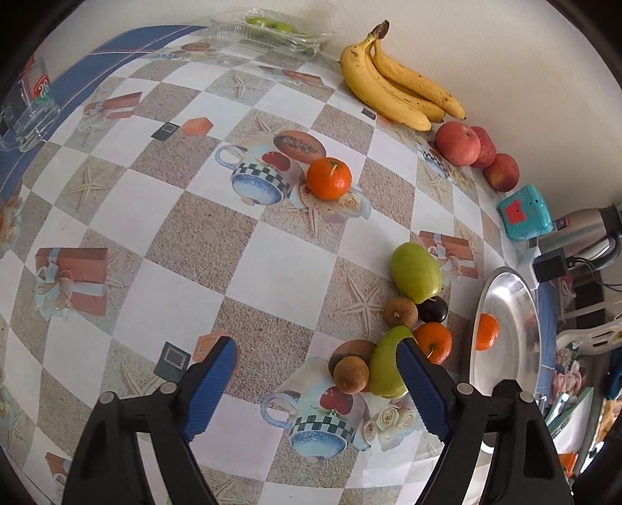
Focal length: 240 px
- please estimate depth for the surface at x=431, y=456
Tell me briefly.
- 166 mm.
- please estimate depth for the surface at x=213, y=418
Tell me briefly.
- 125 mm.
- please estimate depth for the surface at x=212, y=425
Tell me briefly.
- 123 mm.
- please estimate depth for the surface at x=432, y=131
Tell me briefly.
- 317 mm.
